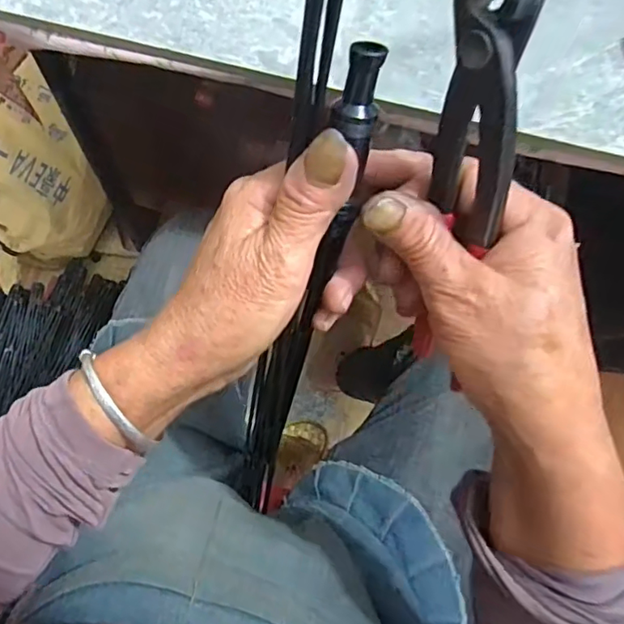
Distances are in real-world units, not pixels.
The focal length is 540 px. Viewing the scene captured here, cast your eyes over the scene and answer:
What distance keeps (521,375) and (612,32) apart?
0.955ft

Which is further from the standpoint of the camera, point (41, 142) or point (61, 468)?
point (41, 142)

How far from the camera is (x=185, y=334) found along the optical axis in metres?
0.221

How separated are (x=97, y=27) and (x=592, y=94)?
0.320 meters

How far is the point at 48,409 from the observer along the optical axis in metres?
0.225

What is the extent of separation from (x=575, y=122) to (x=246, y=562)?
1.120 feet

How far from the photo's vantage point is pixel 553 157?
38.9 cm

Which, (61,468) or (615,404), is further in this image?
(615,404)

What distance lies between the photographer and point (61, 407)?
0.739 feet

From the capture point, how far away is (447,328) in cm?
22.7

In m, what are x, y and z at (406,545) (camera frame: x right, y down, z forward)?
(0.069, 0.186, 0.467)

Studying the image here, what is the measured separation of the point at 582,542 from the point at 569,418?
0.171 feet

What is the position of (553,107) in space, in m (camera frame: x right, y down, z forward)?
(0.145, -0.131, 0.369)

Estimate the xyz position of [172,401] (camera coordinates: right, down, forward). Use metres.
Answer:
(-0.064, 0.040, 0.235)

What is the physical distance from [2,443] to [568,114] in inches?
14.84

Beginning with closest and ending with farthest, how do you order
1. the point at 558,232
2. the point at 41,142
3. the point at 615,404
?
the point at 558,232 < the point at 41,142 < the point at 615,404

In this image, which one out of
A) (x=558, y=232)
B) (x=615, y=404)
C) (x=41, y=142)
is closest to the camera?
(x=558, y=232)

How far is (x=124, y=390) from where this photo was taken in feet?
0.737

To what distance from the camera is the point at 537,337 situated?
0.708 ft

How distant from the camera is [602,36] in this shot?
38.7cm

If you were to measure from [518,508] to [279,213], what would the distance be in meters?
0.163

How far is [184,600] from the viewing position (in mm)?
297

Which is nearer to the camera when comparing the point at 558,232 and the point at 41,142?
the point at 558,232
